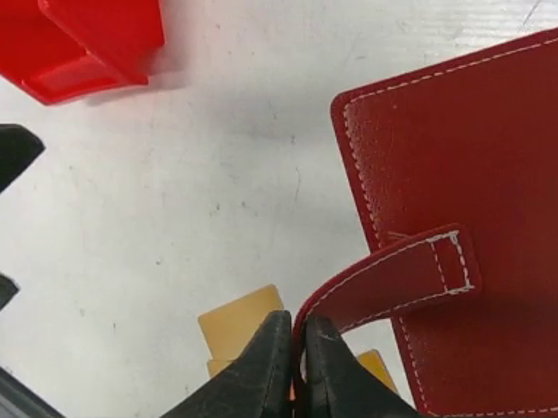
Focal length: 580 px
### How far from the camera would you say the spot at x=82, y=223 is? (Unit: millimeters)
484 millimeters

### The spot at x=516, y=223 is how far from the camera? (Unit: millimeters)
147 millimeters

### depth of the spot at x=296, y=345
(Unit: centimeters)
13.4 centimeters

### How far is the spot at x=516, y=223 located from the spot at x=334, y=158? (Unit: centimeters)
15.1 centimeters

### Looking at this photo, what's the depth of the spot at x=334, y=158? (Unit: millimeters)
291 millimeters

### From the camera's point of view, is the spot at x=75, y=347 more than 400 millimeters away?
Yes

